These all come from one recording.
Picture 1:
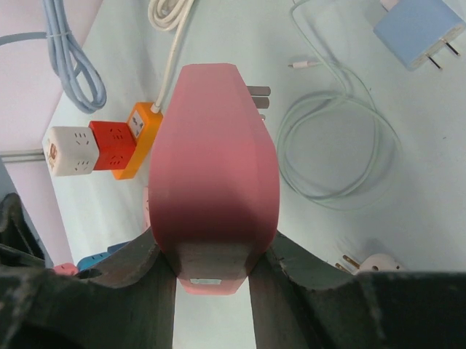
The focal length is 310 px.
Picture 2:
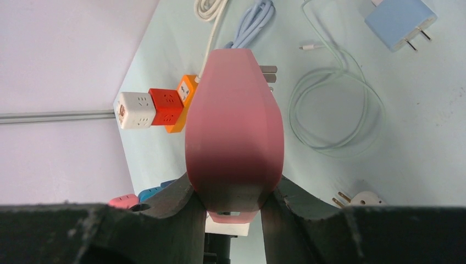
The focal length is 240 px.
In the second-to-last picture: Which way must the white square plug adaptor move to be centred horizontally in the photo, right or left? right
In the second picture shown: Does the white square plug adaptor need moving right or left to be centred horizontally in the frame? right
